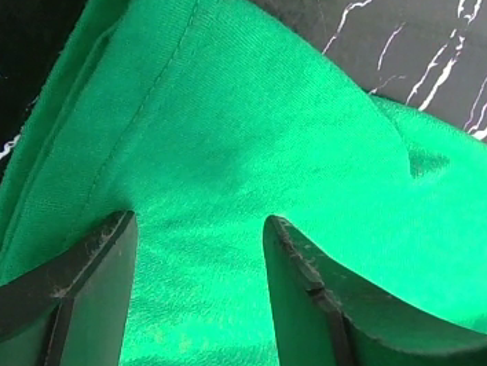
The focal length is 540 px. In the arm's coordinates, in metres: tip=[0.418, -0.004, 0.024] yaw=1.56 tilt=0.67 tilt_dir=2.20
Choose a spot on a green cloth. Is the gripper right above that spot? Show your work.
Green cloth: at (187, 112)
Spot straight below the gripper: (179, 212)
Gap right in the picture ≈ 0.000 m
Gap up in the picture ≈ 0.034 m
Picture right, in the arm's axes = (cos(yaw), sin(yaw)) = (cos(1.56), sin(1.56)) = (0.011, 1.000)
Picture up, in the arm's axes = (-sin(yaw), cos(yaw)) = (-1.000, 0.011)
Move = gap right · picture right + gap up · picture up = 0.000 · (0.011, 1.000) + 0.034 · (-1.000, 0.011) = (-0.034, 0.000) m
New position = tip + move = (0.418, -0.004) + (-0.034, 0.000) = (0.384, -0.004) m
Distance to move = √((-0.034)² + 0.000²) = 0.034 m
Lined up (within 0.02 m)? 0.034 ≥ 0.02, so no
